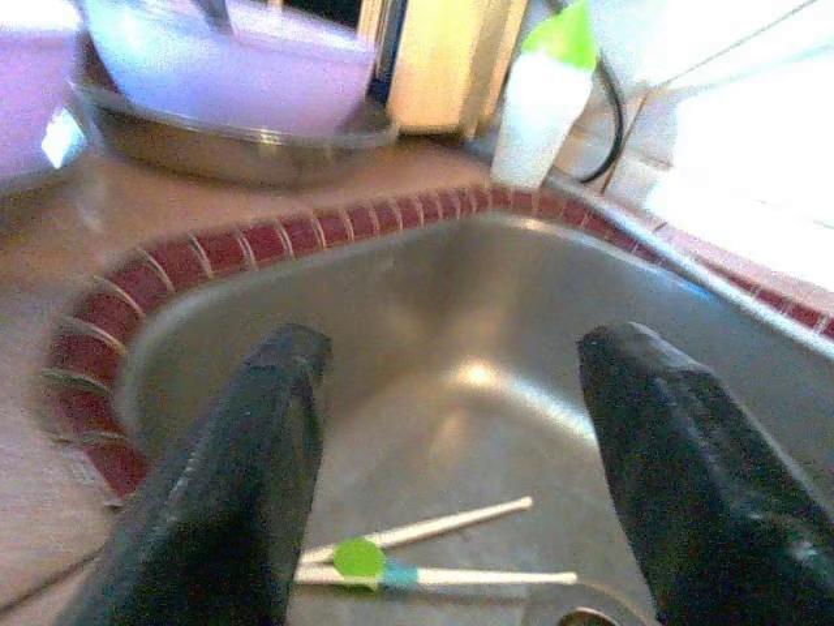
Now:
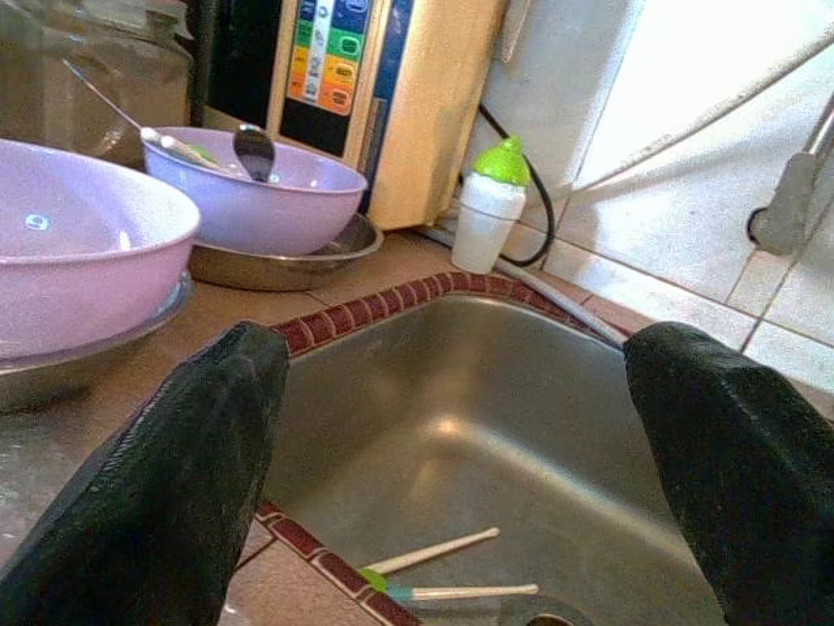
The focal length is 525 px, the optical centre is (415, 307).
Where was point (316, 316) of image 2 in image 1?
[299, 219]
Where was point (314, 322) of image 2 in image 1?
[296, 226]
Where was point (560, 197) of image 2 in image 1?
[634, 95]
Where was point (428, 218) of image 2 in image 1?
[465, 122]
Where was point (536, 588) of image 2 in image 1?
[574, 577]
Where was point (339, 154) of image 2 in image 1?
[352, 26]
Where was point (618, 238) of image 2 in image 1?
[704, 148]
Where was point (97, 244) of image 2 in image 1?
out of view
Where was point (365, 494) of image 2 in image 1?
[371, 449]
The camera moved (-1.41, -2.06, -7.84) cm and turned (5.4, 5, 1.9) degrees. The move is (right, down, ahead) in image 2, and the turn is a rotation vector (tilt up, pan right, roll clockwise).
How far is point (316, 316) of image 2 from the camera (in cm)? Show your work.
In image 1: (299, 219)
Lens distortion: small
With the camera's turn undone = (299, 219) rotated by (-5.4, -5, -1.9) degrees = (249, 272)
Parallax in x = 249 - 316 = -67 px
Pixels from centre = 249 - 415 = -166 px
Depth = (focal length × move right - pixels from centre × move ahead) / parallax = (525 × (-1.41) - (-166) × (-7.84)) / (-67) = (-740.25 - 1301.44) / (-67) = -2041.69 / (-67) = 30.5 cm
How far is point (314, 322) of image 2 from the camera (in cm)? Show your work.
In image 1: (296, 226)
Lens distortion: small
With the camera's turn undone = (296, 226) rotated by (-5.4, -5, -1.9) degrees = (246, 280)
Parallax in x = 246 - 314 = -68 px
Pixels from centre = 246 - 415 = -169 px
Depth = (focal length × move right - pixels from centre × move ahead) / parallax = (525 × (-1.41) - (-169) × (-7.84)) / (-68) = (-740.25 - 1324.96) / (-68) = -2065.21 / (-68) = 30.4 cm
